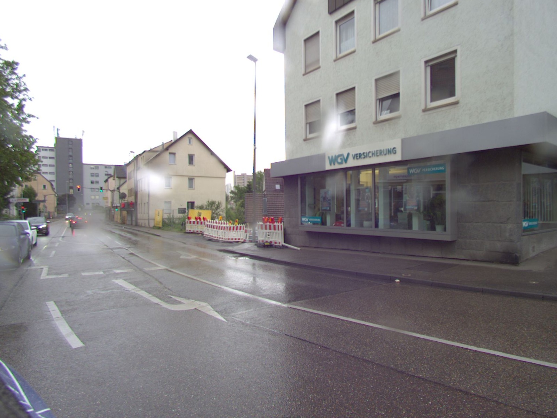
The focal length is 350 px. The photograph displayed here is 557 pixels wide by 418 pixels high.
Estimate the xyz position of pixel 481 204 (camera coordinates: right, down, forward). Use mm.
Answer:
(5483, -119, 9201)

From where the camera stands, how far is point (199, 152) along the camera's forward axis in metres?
44.1

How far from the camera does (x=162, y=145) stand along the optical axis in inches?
1888

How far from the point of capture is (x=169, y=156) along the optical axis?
139ft

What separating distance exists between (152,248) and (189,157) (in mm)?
12430

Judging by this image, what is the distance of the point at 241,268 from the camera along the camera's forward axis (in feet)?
64.9

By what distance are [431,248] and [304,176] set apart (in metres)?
6.17

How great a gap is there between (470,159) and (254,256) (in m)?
7.92

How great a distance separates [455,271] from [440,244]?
2.76 feet

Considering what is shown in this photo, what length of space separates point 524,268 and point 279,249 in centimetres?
908

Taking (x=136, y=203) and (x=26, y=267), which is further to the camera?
(x=136, y=203)

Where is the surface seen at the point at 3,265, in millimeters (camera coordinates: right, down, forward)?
(-8640, 1732, 11222)

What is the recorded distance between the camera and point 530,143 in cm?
818

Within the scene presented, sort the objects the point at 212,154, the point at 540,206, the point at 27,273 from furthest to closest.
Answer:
the point at 212,154 > the point at 540,206 > the point at 27,273

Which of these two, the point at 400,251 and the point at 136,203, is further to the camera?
the point at 136,203

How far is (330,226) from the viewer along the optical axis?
13.3m

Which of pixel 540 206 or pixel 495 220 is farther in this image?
pixel 540 206

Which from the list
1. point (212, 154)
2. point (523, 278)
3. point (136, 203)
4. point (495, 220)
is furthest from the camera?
point (136, 203)

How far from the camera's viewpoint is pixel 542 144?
788cm

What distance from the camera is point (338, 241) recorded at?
44.0ft

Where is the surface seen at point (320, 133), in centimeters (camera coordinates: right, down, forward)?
(176, -306, 1450)

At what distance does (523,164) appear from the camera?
28.4 ft

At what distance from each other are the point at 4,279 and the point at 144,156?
36.8m
